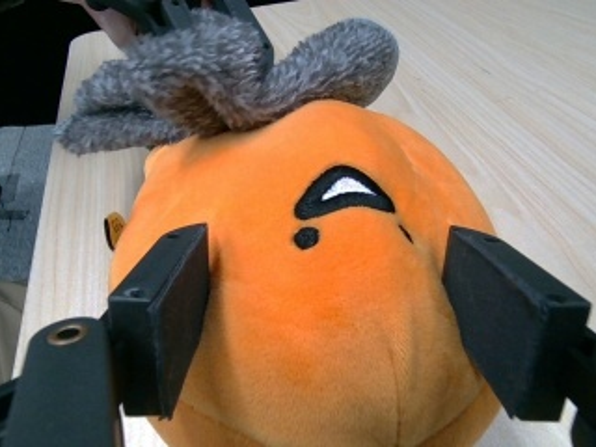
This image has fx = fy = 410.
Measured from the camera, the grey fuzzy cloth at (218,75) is 13.0 centimeters away.
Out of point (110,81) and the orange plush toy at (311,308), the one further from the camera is point (110,81).
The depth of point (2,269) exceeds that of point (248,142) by 91.7 centimeters.
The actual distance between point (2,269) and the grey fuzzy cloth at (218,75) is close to 120.2 centimeters.
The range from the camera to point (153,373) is 6.4 centimeters.
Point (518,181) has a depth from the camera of 24.4 centimeters.
